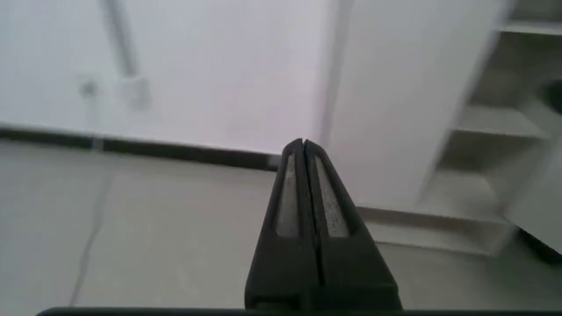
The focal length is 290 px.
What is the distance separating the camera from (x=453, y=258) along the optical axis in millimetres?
724

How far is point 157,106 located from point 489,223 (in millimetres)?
946

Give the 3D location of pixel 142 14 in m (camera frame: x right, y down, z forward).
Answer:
(-0.329, -0.359, 0.682)

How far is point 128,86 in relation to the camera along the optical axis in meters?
0.76

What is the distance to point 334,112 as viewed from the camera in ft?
1.70

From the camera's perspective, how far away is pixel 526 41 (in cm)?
61.7

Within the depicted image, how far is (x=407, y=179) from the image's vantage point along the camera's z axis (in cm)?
59.9

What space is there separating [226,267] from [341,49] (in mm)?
524

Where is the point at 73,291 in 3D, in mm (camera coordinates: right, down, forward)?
(-442, 278, 605)

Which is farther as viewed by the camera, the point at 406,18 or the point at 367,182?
the point at 367,182

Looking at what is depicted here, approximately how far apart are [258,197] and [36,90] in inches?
28.31

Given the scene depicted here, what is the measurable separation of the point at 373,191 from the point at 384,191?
0.02m

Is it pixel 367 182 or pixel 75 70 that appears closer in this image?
pixel 367 182

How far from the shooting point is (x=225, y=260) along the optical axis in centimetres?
67.6

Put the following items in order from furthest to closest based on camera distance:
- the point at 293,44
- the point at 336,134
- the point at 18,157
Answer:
the point at 18,157
the point at 293,44
the point at 336,134

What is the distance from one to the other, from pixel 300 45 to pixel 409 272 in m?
0.61

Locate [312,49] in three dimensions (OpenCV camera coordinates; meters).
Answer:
(0.080, -0.274, 0.687)

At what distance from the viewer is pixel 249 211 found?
78.0 cm

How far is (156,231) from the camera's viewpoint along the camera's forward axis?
2.377ft

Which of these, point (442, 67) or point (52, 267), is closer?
point (442, 67)

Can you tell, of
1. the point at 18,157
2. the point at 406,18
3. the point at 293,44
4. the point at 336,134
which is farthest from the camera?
the point at 18,157

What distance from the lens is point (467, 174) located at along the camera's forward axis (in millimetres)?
754

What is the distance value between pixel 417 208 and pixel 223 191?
20.17 inches
